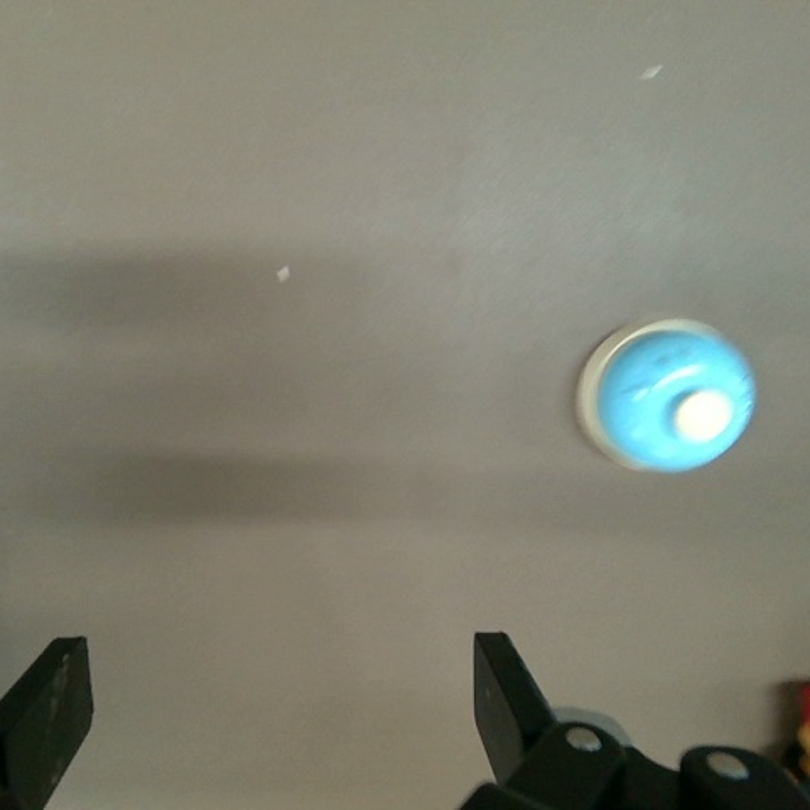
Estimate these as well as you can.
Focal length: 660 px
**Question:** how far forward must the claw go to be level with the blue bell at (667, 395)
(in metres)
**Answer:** 0.093 m.

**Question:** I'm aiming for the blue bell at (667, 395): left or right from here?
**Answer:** Right.

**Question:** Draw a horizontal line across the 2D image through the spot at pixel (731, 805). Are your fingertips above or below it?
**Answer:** Above.

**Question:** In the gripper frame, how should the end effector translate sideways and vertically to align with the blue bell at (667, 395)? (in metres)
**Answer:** 0.144 m right, then 0.054 m up.

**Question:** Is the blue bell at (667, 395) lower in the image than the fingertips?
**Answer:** No.

